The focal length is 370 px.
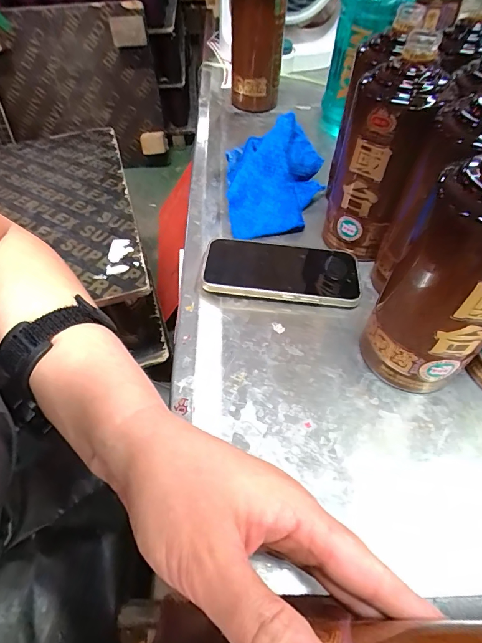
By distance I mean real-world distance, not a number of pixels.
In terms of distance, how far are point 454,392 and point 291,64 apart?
693 millimetres

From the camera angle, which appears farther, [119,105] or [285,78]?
[119,105]

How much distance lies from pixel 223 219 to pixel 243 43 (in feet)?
1.04

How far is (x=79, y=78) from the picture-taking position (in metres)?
1.51

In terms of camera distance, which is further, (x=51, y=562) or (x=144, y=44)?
(x=144, y=44)

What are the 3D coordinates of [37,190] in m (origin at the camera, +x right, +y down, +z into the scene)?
(-0.427, -0.275, 0.779)

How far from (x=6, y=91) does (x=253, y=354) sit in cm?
178.7

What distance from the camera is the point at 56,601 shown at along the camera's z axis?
0.714ft

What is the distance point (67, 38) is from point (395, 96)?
161.9 cm

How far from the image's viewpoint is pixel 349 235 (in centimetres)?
38.9

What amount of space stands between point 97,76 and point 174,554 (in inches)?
72.04

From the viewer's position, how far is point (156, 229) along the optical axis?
1.50 metres

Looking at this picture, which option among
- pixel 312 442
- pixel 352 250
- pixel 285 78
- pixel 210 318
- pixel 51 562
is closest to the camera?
pixel 51 562

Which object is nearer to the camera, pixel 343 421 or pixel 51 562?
pixel 51 562

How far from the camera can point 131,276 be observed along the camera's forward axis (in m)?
0.62

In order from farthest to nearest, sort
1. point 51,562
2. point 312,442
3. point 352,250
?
point 352,250, point 312,442, point 51,562

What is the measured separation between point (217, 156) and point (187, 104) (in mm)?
1674

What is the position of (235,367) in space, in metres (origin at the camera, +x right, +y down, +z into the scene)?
(-0.005, 0.040, 0.323)

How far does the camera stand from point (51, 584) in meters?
0.22

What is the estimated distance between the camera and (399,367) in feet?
0.95

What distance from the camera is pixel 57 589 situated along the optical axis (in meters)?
0.22

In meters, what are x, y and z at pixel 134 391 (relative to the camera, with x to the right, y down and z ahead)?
(-0.057, 0.037, 0.197)

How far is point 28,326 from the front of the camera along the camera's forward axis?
235 mm
